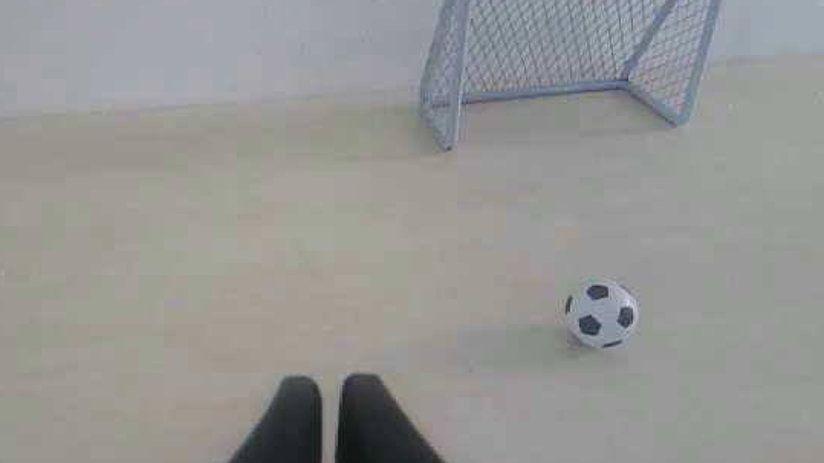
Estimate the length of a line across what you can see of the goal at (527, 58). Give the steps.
Actual size ≈ 21.9 cm
Edge pixels: (425, 66), (709, 44)
Size in pixels = √((709 - 425)² + (66 - 44)²) = 285 px
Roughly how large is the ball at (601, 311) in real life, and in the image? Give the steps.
Actual size ≈ 3.3 cm
Edge pixels: (601, 281), (601, 347)
Size in pixels = 347 - 281 = 66 px
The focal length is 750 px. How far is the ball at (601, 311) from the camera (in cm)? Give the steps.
Depth = focal length · actual size / size in pixels = 750 · 3.3 / 66 = 37.5 cm
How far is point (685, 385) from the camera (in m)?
0.369
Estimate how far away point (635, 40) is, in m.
0.661
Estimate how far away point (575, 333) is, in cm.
38.8
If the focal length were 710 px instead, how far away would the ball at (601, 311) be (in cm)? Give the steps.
Depth = focal length · actual size / size in pixels = 710 · 3.3 / 66 = 35.5 cm
